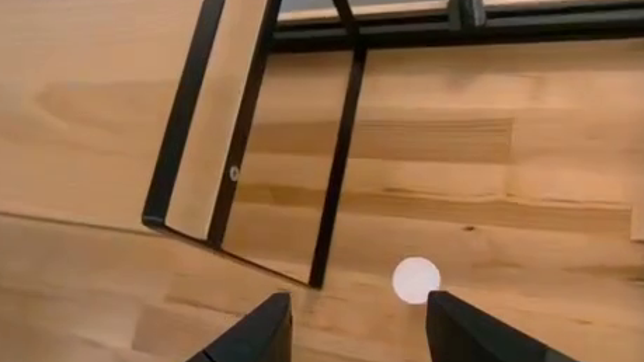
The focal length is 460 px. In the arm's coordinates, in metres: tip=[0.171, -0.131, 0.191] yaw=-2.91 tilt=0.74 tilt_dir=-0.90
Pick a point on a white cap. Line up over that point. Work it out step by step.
White cap: pixel (417, 277)
Where the gripper would land: (457, 351)
Offset right in the picture ≈ -0.013 m
Offset up in the picture ≈ 0.038 m
Picture right, in the arm's axes = (cos(yaw), sin(yaw)) = (cos(-2.91), sin(-2.91)) = (-0.973, -0.230)
Picture up, in the arm's axes = (-sin(yaw), cos(yaw)) = (0.230, -0.973)
Move = offset right * picture right + offset up * picture up = -0.013 * (-0.973, -0.230) + 0.038 * (0.230, -0.973) = (0.021, -0.034) m
Goal = tip + move = (0.171, -0.131) + (0.021, -0.034) = (0.192, -0.165) m
Distance to move = sqrt(0.021^2 + (-0.034)^2) = 0.040 m
Lined up before the move (within 0.02 m)? 0.040 >= 0.02, so no
